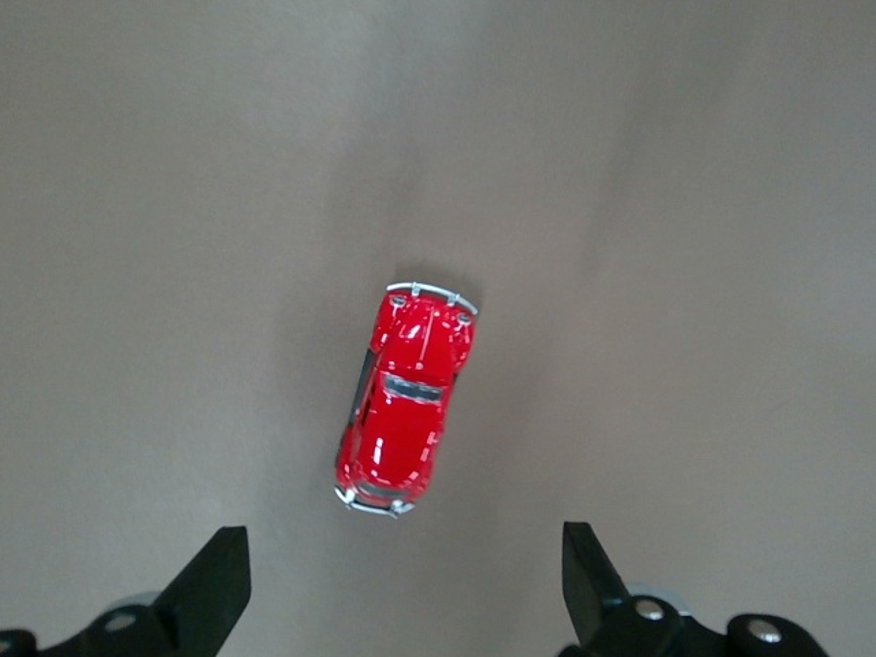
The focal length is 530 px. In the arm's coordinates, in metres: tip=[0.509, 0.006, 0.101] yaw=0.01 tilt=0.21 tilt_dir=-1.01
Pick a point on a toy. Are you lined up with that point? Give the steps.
Toy: at (405, 400)
Spot straight below the gripper: (399, 428)
Offset right in the picture ≈ 0.003 m
Offset up in the picture ≈ 0.013 m
Picture right, in the arm's axes = (cos(yaw), sin(yaw)) = (cos(0.01), sin(0.01)) = (1.000, 0.010)
Picture up, in the arm's axes = (-sin(yaw), cos(yaw)) = (-0.010, 1.000)
Move = offset right × picture right + offset up × picture up = 0.003 × (1.000, 0.010) + 0.013 × (-0.010, 1.000) = (0.003, 0.013) m
Goal = tip + move = (0.509, 0.006) + (0.003, 0.013) = (0.512, 0.019) m
Distance to move = √(0.003² + 0.013²) = 0.013 m
Lined up (within 0.02 m)? 0.013 < 0.02, so yes
